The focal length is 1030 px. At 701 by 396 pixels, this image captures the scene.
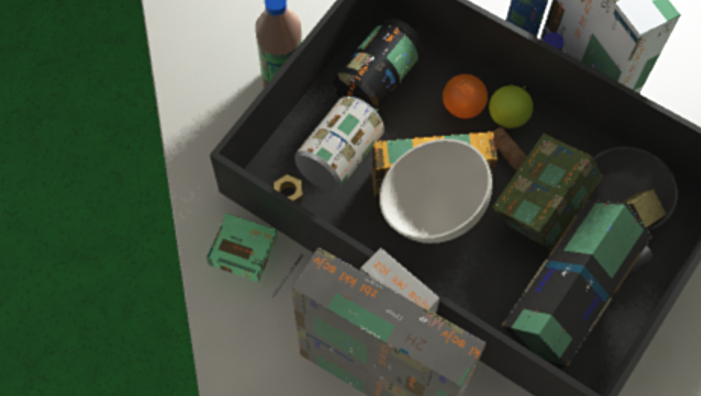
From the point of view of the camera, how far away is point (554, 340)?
1.274 metres

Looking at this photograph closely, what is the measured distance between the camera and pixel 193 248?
1.437 meters

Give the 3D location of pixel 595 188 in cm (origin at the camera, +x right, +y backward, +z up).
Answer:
(34.5, -146.8, 1.3)

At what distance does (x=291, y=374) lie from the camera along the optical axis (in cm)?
136.3

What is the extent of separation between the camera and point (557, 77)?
4.834 feet

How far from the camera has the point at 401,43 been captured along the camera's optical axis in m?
1.483

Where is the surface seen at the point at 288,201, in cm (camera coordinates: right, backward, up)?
(-8.1, -133.7, -0.5)

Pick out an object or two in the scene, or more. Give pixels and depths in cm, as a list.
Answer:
- bowl (436, 191): 138.4 cm
- box (610, 9): 136.5 cm
- cube (645, 207): 139.6 cm
- jar (379, 64): 146.1 cm

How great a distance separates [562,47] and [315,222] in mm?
446

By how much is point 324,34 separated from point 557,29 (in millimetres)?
341

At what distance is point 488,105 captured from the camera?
1532mm

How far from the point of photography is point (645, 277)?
1422mm

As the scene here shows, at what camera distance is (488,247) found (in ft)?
4.719

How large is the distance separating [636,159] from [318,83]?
470 millimetres
